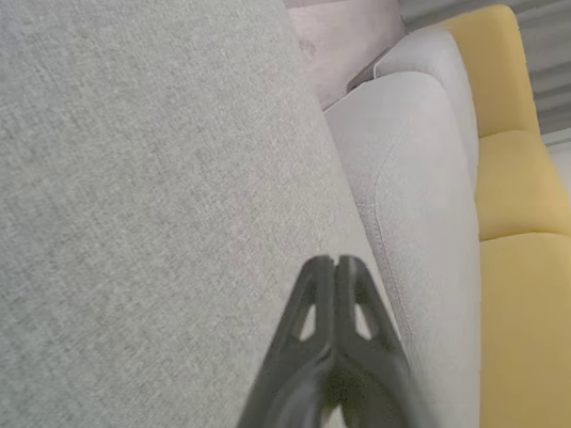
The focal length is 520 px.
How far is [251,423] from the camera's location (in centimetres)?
6.7

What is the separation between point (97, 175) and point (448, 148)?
3.573ft

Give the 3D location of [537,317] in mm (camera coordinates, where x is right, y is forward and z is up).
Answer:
(613, 1214, -252)

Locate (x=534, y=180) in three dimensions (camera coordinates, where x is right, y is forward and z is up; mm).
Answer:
(962, 1947, 130)

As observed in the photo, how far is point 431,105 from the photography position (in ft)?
3.867

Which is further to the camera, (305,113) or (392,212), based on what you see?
(392,212)

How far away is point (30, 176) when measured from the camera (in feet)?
0.460

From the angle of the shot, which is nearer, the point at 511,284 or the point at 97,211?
the point at 97,211

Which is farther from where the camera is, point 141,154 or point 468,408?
point 468,408

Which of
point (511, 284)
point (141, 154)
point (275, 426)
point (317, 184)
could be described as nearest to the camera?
point (275, 426)

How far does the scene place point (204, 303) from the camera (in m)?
0.189

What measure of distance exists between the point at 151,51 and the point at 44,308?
4.13 inches

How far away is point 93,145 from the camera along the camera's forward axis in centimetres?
16.2

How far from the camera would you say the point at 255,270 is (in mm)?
224

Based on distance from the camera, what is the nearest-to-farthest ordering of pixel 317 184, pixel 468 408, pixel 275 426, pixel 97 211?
1. pixel 275 426
2. pixel 97 211
3. pixel 317 184
4. pixel 468 408

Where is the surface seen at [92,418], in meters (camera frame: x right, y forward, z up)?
(-0.051, 0.140, -0.054)

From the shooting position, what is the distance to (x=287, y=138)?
0.957 feet

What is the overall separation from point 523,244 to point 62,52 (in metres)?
1.629

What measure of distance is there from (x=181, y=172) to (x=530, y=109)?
282.9 centimetres

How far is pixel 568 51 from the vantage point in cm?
319.6

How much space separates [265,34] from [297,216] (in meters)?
0.110

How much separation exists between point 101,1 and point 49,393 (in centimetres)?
12.6

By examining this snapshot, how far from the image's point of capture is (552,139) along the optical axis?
10.796 feet
